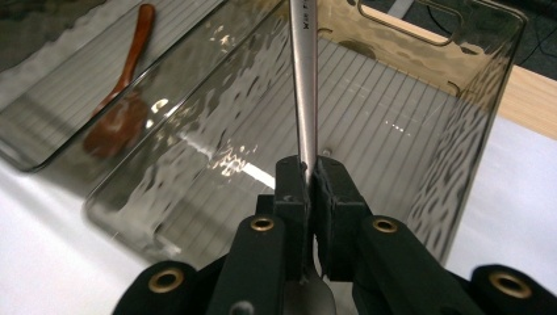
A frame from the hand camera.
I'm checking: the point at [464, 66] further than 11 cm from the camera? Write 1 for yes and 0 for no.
1
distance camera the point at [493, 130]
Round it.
24 cm
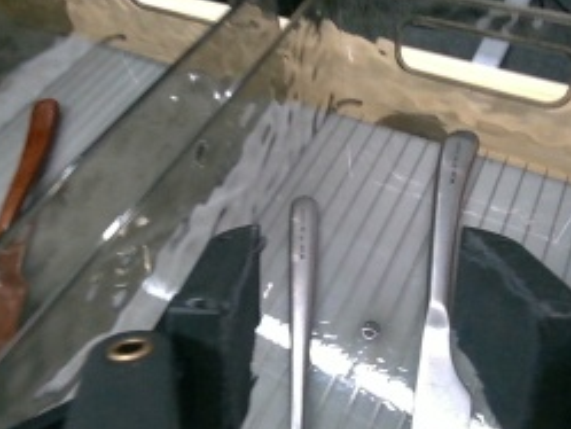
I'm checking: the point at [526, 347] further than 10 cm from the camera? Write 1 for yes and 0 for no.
0
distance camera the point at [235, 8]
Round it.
23 cm
